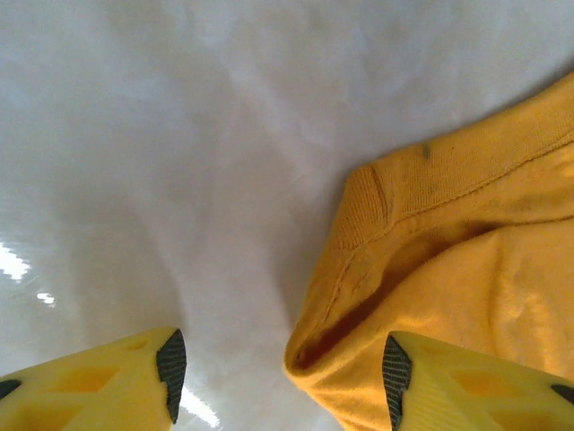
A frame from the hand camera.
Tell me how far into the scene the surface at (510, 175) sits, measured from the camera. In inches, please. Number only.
4.5
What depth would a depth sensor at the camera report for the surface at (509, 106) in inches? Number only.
4.5
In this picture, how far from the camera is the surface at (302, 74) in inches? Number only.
3.5
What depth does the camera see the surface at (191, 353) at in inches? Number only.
4.1
